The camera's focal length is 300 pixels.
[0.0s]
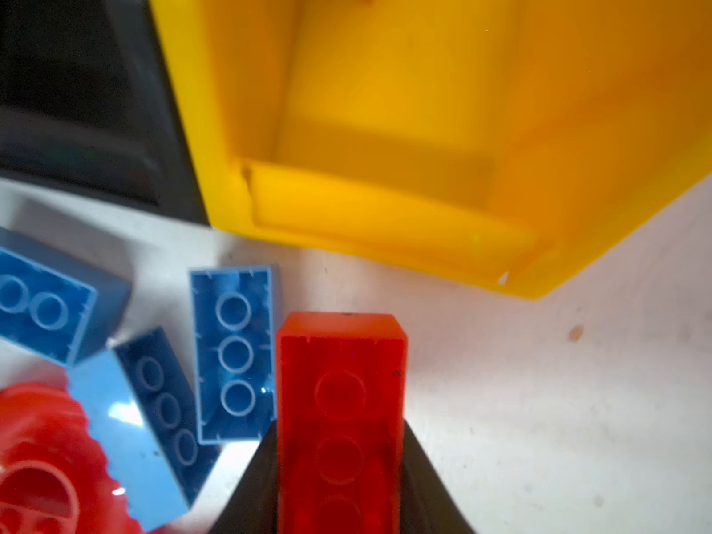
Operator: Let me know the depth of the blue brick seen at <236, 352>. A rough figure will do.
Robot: 12 centimetres
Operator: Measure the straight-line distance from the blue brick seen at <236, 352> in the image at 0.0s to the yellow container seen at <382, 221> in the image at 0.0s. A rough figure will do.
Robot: 7 centimetres
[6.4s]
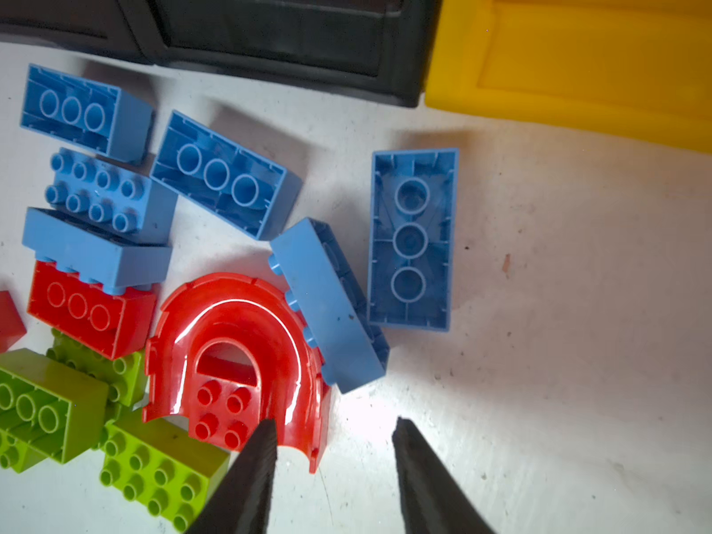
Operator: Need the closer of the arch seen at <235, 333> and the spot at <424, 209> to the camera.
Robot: the spot at <424, 209>
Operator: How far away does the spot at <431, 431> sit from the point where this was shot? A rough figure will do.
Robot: 14 centimetres
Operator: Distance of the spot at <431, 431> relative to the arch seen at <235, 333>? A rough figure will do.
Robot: 10 centimetres
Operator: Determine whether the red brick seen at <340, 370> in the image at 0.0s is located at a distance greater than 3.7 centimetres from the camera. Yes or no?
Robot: yes
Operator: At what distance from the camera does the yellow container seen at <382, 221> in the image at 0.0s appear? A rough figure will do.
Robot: 10 centimetres
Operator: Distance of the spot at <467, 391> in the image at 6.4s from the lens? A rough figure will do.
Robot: 14 centimetres
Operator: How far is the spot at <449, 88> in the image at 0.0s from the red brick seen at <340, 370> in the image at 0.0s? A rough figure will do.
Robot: 12 centimetres
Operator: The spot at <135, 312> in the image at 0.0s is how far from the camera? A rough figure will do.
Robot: 13 centimetres
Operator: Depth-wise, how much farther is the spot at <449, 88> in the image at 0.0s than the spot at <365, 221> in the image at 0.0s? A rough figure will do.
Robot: 4 centimetres
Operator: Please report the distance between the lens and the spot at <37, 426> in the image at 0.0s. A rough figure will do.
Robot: 12 centimetres
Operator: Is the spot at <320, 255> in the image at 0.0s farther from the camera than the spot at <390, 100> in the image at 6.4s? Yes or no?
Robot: yes
